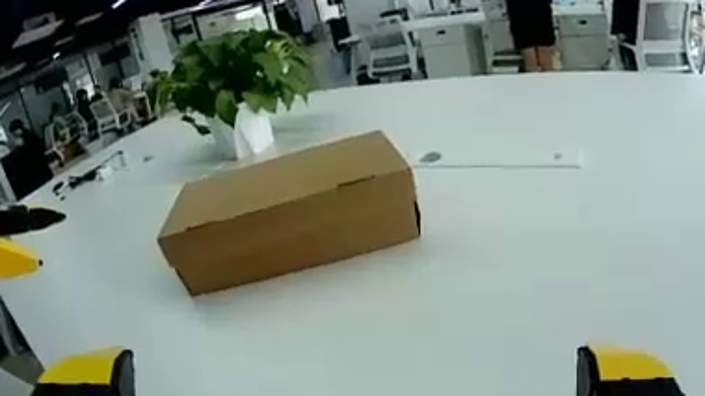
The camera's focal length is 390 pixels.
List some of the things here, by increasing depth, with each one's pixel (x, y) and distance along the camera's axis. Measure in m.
1. brown cardboard box: [341, 199]; 0.415 m
2. green potted plant: [227, 86]; 0.779 m
3. white desk: [452, 45]; 3.016 m
4. white office chair: [391, 54]; 3.318 m
5. white office chair: [106, 116]; 4.964 m
6. white square pillar: [151, 49]; 5.258 m

